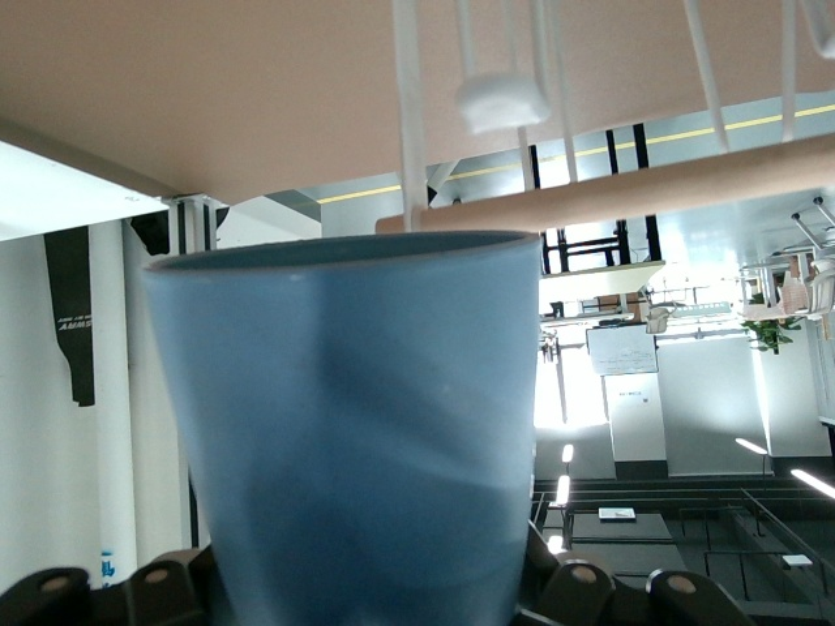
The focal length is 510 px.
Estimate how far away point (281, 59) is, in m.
0.34
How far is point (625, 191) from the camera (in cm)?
14.4
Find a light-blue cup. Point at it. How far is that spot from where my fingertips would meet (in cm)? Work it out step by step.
Where the fingertips would meet: pixel (389, 509), depth ≈ 16.4 cm
Light-blue cup: pixel (352, 374), depth ≈ 7.6 cm
Ahead = object depth − fingertip depth = 7.6 − 16.4 = -8.8 cm
Right of the fingertips ≈ 0.0 cm
Down from the fingertips ≈ -5.4 cm
Straight-line distance = √(ahead² + right² + down²) = √((-8.8)² + 0.0² + (-5.4)²) = 10.3 cm
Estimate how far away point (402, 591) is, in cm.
9.1
